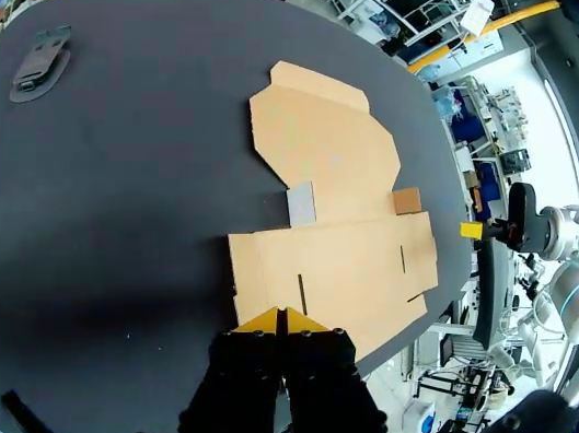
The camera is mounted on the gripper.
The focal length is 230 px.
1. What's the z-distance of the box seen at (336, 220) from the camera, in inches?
10.2 in.
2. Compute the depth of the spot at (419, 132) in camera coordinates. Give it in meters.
0.458 m.
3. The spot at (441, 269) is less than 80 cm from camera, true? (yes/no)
Yes.
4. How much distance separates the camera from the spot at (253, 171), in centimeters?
21.8 cm.
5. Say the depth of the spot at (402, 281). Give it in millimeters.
312 mm.
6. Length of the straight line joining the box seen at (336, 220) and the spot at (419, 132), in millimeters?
381 mm.
